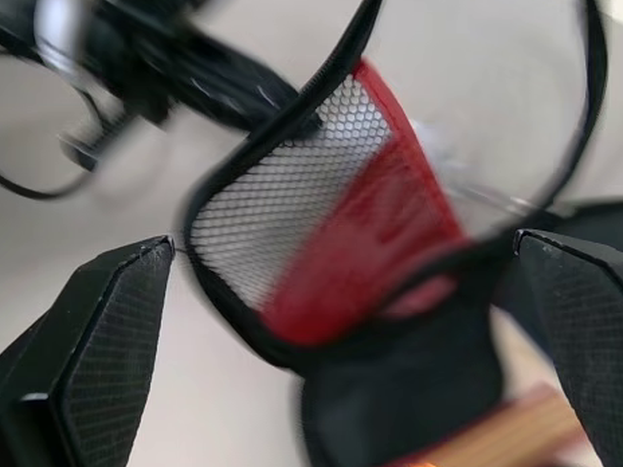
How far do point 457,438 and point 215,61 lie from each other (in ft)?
0.610

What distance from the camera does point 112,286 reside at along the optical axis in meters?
0.075

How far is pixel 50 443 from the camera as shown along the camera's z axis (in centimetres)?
6.1

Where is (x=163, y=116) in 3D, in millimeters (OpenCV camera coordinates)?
(-70, -55, 245)

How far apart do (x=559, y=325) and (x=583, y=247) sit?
0.047ft

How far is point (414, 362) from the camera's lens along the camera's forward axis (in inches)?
9.47

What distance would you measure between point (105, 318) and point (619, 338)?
7.1 centimetres

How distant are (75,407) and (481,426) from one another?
0.197m

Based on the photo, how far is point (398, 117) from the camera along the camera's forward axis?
0.205 metres

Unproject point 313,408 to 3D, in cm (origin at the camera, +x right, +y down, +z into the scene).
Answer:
(0.1, 7.4, 22.9)

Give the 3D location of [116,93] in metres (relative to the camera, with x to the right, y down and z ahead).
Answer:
(-0.089, -0.064, 0.234)

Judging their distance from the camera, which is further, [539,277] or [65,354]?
[539,277]

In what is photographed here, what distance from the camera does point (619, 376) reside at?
3.01 inches

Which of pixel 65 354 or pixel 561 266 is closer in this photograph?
pixel 65 354

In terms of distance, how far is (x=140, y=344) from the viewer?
3.38 inches

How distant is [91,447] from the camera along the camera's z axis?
0.067 metres

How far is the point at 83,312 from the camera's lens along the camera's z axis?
0.230 feet

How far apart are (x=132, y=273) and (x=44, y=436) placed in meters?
0.028

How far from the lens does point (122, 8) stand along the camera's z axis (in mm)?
215

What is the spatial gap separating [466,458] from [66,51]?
0.234 meters
